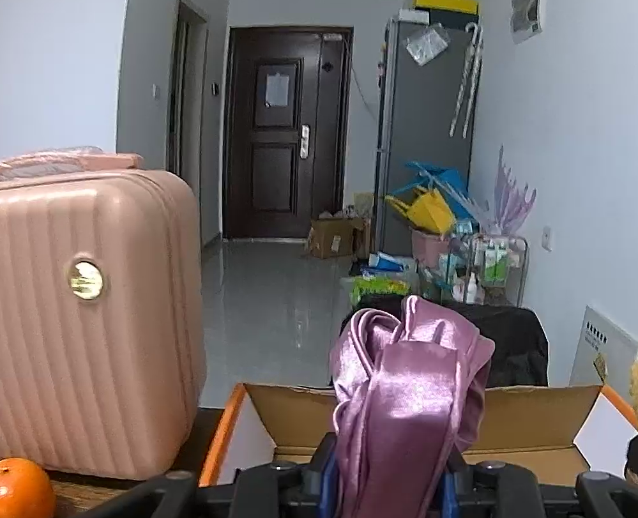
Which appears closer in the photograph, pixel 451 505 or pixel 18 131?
pixel 451 505

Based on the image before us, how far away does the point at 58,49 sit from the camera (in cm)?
224.6

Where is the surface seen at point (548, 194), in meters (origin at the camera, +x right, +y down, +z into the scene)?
(0.864, -0.270, 1.674)

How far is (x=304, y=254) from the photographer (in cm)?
428.2

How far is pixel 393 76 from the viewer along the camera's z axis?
2.703 m

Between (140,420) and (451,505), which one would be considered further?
(140,420)

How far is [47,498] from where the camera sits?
0.281 metres

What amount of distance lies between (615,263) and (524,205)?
777 mm

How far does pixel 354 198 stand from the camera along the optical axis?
4.683m

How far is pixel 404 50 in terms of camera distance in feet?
8.717

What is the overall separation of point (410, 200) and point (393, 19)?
1142 millimetres

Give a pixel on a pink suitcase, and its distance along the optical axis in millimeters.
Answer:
[40, 316], 295 millimeters

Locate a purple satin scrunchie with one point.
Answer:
(410, 411)

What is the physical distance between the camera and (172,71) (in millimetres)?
3238

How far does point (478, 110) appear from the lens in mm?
2675

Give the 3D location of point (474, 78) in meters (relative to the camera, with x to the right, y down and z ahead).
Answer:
(0.896, -1.127, 2.658)

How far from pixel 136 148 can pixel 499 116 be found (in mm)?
2050

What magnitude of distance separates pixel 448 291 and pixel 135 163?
6.498 ft

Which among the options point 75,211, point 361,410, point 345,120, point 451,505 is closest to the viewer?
point 451,505
